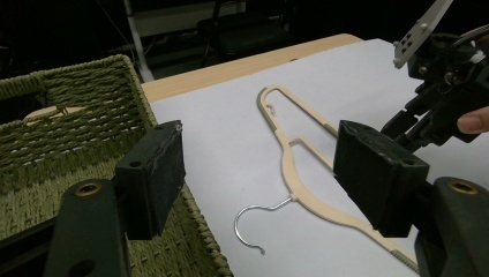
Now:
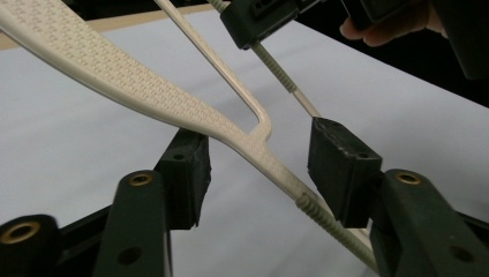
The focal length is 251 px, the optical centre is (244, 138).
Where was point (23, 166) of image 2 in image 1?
[271, 158]
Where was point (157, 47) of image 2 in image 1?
[313, 80]
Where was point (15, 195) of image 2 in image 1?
[275, 173]
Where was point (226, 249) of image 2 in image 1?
hidden
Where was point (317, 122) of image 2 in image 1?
on the gripper
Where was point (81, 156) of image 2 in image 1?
[298, 155]
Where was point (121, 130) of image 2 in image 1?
[315, 140]
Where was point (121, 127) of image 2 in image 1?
[314, 138]
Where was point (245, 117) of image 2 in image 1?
hidden
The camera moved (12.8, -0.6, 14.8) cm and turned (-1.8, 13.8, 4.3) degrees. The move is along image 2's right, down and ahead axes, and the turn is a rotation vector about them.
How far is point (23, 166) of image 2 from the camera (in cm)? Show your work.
Match in image 1: (271, 158)
Lens distortion: small
Without the rotation = (271, 158) rotated by (1.8, -13.8, -4.3) degrees = (211, 150)
Disparity in x = 211 - 23 = 188 px
Pixels from centre = 211 - 244 = -33 px
Depth = (focal length * move right - pixels from centre * move ahead) / disparity = (251 * 12.8 - (-33) * 14.8) / 188 = (3212.8 - (-488.4)) / 188 = 3701.2 / 188 = 19.7 cm
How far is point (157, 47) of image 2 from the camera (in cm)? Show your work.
Match in image 1: (313, 80)
Lens distortion: small
Without the rotation = (313, 80) rotated by (1.8, -13.8, -4.3) degrees = (247, 71)
Disparity in x = 247 - 157 = 90 px
Pixels from centre = 247 - 244 = 3 px
Depth = (focal length * move right - pixels from centre * move ahead) / disparity = (251 * 12.8 - 3 * 14.8) / 90 = (3212.8 - 44.4) / 90 = 3168.4 / 90 = 35.2 cm
